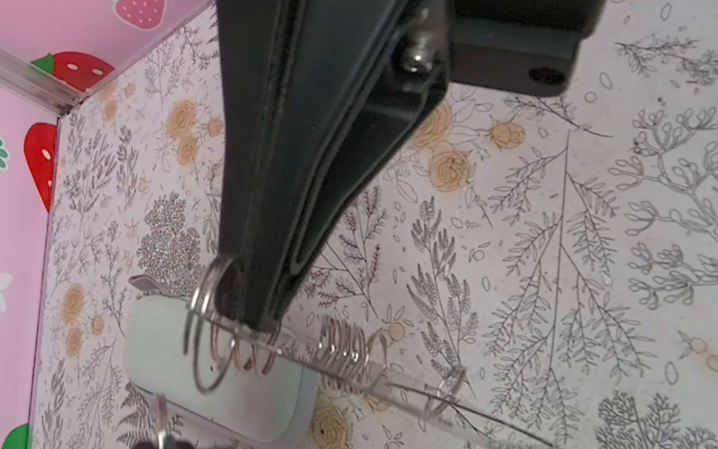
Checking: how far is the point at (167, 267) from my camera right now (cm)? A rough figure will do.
Around 54 cm
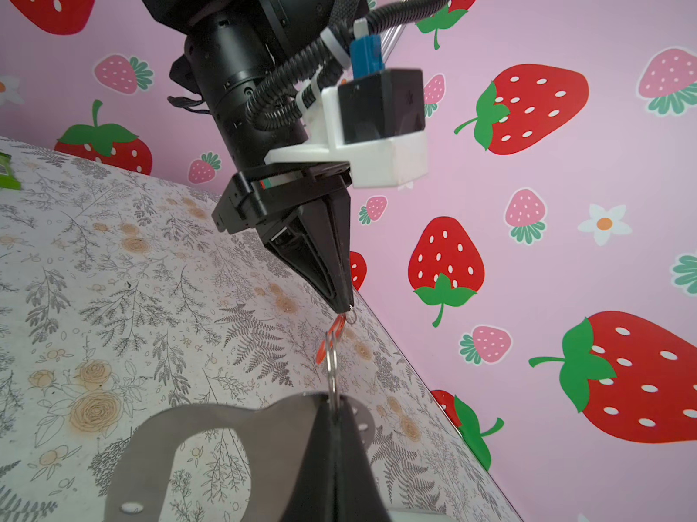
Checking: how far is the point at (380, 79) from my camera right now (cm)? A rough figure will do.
Around 11 cm
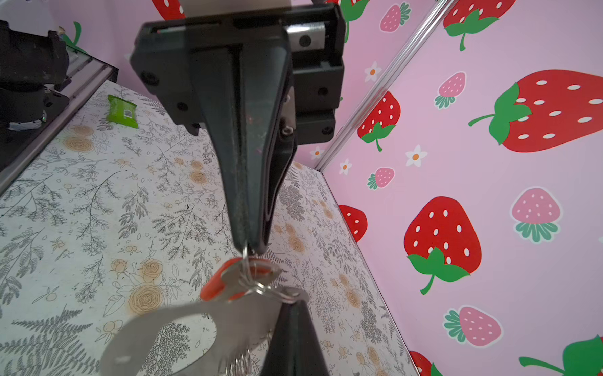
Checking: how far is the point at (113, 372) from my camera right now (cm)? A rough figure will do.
Around 23 cm
